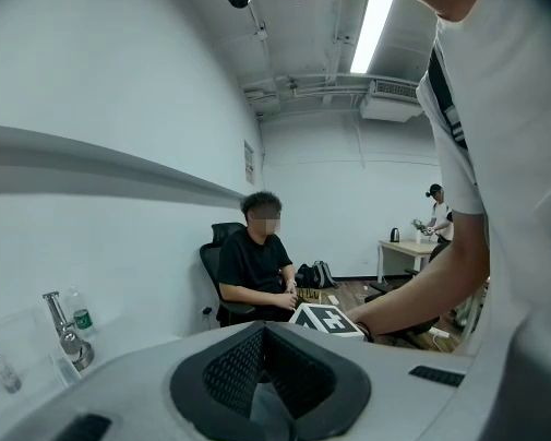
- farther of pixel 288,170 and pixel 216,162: Pixel 288,170
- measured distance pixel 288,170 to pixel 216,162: 1.56 m
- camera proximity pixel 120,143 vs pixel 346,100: Pixel 120,143
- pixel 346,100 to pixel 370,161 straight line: 1.09 m
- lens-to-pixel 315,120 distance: 2.55 m
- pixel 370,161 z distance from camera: 2.48 m
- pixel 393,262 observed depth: 2.45 m
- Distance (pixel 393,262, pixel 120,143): 3.42 m
